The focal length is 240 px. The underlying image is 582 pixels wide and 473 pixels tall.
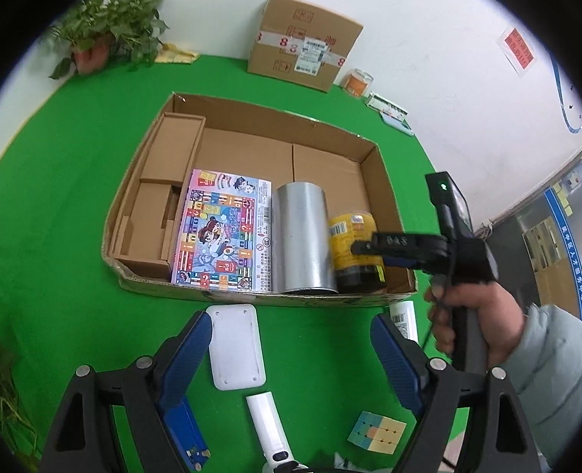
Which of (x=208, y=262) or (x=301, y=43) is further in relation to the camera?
(x=301, y=43)

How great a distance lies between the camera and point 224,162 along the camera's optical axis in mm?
408

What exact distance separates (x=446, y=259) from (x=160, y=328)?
0.332 meters

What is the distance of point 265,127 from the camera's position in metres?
0.453

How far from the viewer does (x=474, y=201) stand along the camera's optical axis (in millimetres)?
1444

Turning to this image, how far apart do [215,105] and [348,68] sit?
0.617 metres

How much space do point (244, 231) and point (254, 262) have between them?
4.6 centimetres

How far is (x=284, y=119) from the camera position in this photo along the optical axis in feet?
1.436

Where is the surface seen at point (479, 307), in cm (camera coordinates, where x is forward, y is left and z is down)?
(16.2, -17.6, 6.3)

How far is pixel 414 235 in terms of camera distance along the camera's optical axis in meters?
0.198

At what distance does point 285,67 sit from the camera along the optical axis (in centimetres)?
61.7

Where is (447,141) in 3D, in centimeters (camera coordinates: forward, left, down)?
(99.1, -83.0, -51.8)

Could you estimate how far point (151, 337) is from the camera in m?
0.247

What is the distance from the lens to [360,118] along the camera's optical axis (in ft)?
2.288

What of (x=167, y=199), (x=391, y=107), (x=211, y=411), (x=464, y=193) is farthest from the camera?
(x=464, y=193)

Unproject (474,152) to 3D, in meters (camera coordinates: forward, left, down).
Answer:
(1.024, -1.076, -0.513)

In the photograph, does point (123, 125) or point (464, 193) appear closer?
point (123, 125)

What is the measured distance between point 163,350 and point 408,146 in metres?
0.892

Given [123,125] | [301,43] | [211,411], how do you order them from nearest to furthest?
[211,411]
[123,125]
[301,43]

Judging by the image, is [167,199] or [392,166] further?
[392,166]

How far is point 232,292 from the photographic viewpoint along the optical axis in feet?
0.845

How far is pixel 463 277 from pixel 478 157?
4.673 ft

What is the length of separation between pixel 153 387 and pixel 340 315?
1.076 feet
